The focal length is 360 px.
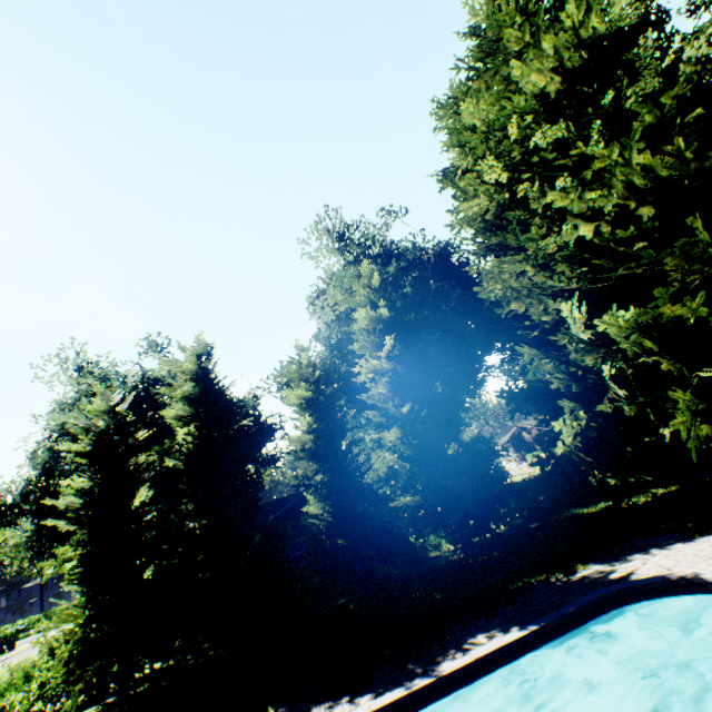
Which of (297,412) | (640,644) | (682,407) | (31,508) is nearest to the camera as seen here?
(640,644)

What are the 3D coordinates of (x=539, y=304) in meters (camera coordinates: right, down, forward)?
(8.00, -2.26, 15.55)

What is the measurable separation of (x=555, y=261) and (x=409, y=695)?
14.9 metres

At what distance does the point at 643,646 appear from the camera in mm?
8500

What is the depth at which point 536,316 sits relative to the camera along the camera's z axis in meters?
16.0

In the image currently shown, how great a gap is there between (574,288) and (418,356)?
785 centimetres

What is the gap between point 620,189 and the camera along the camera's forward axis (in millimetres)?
11484

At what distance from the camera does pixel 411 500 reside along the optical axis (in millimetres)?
18578

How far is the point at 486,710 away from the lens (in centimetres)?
766

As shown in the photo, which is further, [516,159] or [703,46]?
[516,159]

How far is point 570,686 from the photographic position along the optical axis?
26.4 ft

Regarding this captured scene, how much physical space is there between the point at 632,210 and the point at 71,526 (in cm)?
2562

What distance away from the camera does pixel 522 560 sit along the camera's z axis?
13.4m

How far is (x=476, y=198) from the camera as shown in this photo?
17656 mm

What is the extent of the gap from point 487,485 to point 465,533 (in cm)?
299

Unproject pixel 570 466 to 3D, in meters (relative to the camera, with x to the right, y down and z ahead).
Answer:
(8.80, 4.55, 14.62)

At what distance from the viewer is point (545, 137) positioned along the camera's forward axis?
1405cm

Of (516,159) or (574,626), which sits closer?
(574,626)

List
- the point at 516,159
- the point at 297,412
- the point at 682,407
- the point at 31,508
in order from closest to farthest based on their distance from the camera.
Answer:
the point at 682,407 → the point at 516,159 → the point at 297,412 → the point at 31,508

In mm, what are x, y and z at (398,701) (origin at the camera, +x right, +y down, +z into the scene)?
(900, 7255, 7477)

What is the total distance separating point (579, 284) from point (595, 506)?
11327mm

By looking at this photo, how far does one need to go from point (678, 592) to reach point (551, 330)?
34.3 ft

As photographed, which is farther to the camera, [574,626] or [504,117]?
[504,117]
